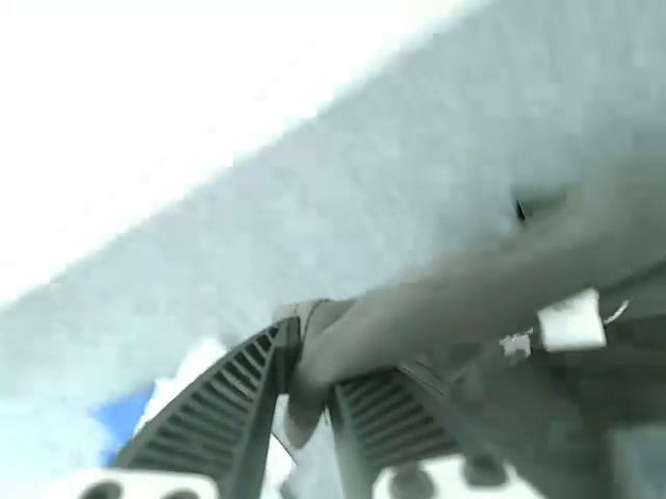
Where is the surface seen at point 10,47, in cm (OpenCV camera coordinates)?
(-22.4, -14.2, 32.7)

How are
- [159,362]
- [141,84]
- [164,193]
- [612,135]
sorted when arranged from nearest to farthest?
[612,135], [141,84], [159,362], [164,193]

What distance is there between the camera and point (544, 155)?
36.0 cm

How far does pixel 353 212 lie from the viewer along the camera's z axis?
1.349 ft

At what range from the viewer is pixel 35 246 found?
50.1 cm

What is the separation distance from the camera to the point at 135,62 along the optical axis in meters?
0.365

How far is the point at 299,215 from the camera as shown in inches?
17.05

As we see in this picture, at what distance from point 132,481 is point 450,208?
13.24 inches

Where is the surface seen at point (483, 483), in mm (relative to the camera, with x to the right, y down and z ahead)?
(23, 36, 73)

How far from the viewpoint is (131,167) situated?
452mm

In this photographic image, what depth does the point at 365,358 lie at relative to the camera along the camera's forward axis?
109 mm

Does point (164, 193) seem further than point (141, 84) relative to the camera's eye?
Yes

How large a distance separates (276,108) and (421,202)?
6.58 inches

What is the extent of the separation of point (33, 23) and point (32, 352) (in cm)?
35.3

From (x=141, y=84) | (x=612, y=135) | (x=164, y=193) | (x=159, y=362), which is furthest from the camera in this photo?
(x=164, y=193)

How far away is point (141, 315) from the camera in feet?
1.544

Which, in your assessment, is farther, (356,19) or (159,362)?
(159,362)

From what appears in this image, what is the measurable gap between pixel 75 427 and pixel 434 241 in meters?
0.384

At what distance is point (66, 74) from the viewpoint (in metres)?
0.356

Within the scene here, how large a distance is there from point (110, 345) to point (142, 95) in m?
0.248

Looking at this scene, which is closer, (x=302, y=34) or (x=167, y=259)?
(x=302, y=34)

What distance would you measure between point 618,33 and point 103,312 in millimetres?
532

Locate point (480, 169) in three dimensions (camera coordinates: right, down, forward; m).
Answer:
(0.119, -0.065, 0.376)
